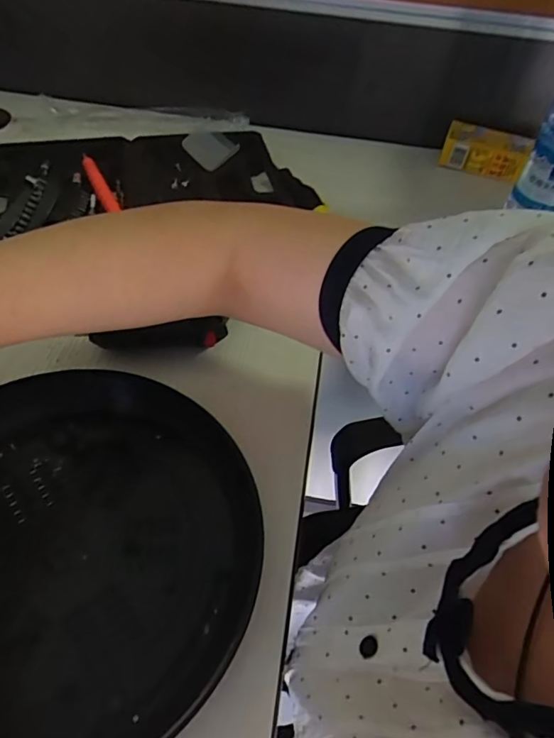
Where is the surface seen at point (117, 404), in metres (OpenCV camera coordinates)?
(-0.126, 0.028, 0.390)

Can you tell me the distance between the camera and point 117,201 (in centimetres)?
53.7

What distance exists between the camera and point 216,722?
1.010 feet

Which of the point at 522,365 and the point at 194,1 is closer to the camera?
the point at 522,365

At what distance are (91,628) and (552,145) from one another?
594 mm

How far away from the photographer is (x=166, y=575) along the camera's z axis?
32.4cm

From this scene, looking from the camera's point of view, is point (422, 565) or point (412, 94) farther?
point (412, 94)

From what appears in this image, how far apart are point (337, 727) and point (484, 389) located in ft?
0.584

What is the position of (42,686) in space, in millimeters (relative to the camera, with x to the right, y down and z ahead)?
(-135, 183, 283)

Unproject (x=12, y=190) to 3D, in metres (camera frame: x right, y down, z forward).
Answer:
(-0.314, -0.212, 0.584)

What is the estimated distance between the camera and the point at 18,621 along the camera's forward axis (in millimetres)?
305

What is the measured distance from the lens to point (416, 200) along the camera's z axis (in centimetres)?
69.9

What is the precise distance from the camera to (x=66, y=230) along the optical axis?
30.0cm

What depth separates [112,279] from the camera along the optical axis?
0.975 feet

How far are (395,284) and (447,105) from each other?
0.548 m

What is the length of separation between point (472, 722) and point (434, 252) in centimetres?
21.1

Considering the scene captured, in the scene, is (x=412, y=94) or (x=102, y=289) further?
(x=412, y=94)

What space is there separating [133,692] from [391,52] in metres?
0.732

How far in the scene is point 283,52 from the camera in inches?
26.21

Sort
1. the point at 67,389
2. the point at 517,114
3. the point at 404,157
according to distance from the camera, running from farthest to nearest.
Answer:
the point at 404,157
the point at 517,114
the point at 67,389

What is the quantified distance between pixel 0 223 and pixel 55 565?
0.358 m

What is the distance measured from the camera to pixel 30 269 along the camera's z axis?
278mm

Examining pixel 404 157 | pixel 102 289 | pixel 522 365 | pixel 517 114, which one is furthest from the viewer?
pixel 404 157
